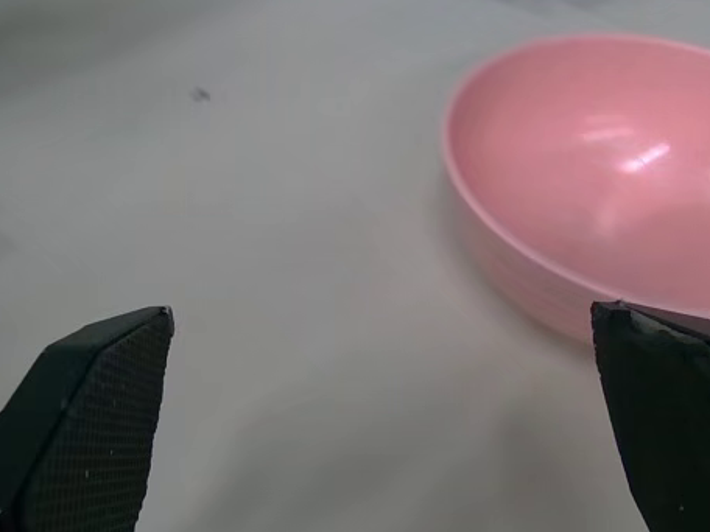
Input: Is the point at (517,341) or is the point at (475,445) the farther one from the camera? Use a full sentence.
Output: Between the point at (475,445) and the point at (517,341), the one that lies farther from the camera is the point at (517,341).
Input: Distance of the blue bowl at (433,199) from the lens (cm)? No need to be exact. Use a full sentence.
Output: This image doesn't seem to have a blue bowl in it.
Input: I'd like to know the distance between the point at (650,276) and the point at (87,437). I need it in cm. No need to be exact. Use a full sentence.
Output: Taking depth into account, the point at (650,276) and the point at (87,437) are 20 cm apart.
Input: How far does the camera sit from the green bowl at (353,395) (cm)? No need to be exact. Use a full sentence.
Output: I'd need a view that shows the green bowl, and this one doesn't.
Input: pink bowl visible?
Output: yes
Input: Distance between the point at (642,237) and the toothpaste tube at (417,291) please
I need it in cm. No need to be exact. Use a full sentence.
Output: This photo doesn't show any toothpaste tube.
